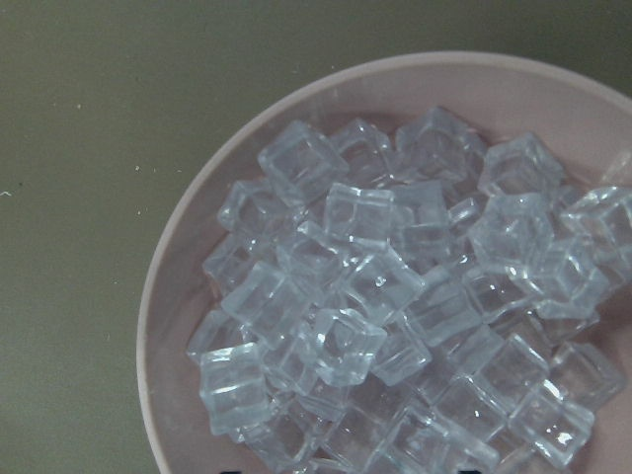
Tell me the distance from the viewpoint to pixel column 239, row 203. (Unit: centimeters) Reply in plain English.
The depth of pixel column 239, row 203 is 16.9 cm.
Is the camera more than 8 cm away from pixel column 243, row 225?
yep
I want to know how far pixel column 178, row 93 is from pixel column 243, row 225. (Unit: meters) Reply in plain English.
The straight-line distance between pixel column 178, row 93 and pixel column 243, row 225 is 0.120 m.
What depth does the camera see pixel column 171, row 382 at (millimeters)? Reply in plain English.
From the lens, pixel column 171, row 382 is about 171 mm away.
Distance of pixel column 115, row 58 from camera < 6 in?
nope
